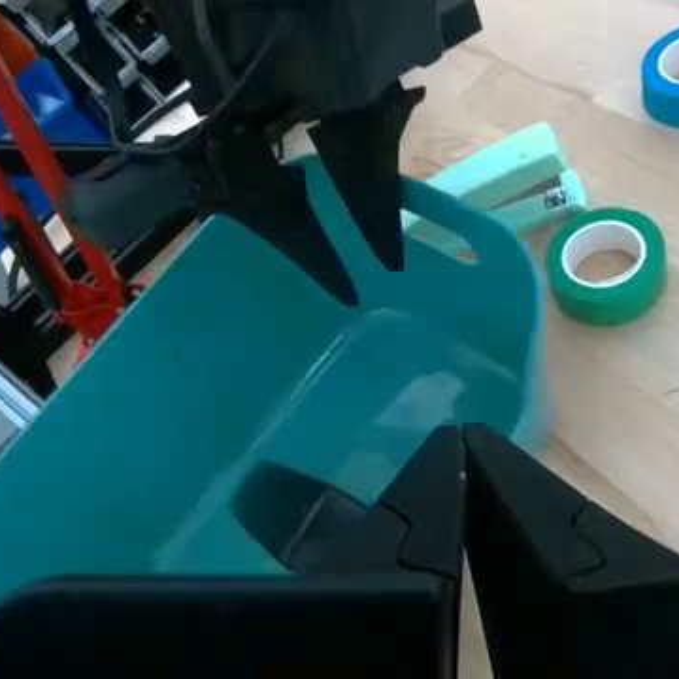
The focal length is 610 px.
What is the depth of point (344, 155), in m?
0.26
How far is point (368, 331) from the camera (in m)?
0.38
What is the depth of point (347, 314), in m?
0.38
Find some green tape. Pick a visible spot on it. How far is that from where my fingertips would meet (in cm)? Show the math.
Where the fingertips would meet: at (457, 447), depth ≈ 10.9 cm
Green tape: at (604, 302), depth ≈ 31.2 cm
Ahead = object depth - fingertip depth = 31.2 - 10.9 = 20.3 cm
Right of the fingertips ≈ 9.5 cm
Down from the fingertips ≈ -3.9 cm
Total distance = √(ahead² + right² + down²) = √(20.3² + 9.5² + (-3.9)²) = 22.7 cm
